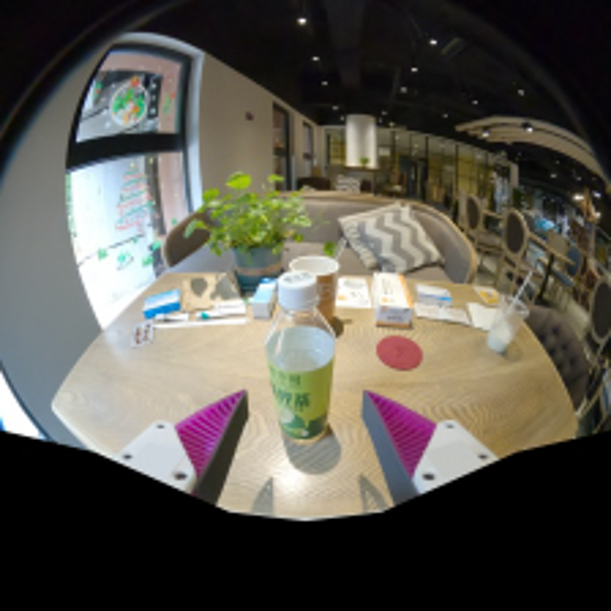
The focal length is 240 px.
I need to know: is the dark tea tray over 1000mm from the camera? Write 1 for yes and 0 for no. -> This image doesn't seem to have a dark tea tray in it.
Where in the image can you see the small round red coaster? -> 402,353
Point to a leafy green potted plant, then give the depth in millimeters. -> 246,219, 508mm
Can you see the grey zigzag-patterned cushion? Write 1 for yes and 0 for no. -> 1
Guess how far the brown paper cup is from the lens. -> Roughly 411mm
